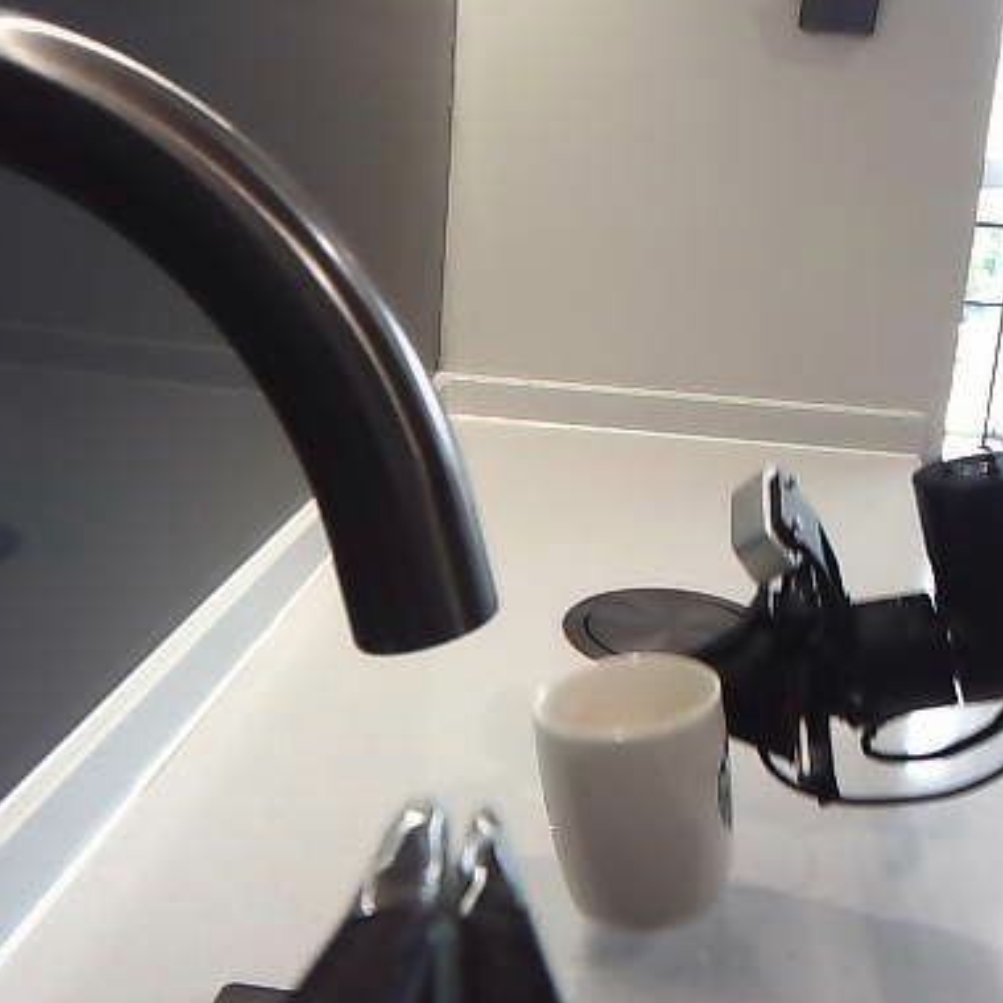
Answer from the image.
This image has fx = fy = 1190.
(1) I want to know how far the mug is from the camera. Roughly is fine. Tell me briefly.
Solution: The camera depth at the mug is 20 inches.
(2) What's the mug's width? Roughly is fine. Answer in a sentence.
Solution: A gripper closing on the mug needs an opening of about 3 inches.
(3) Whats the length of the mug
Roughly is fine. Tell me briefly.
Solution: Physically, the mug is about 5 inches in length.
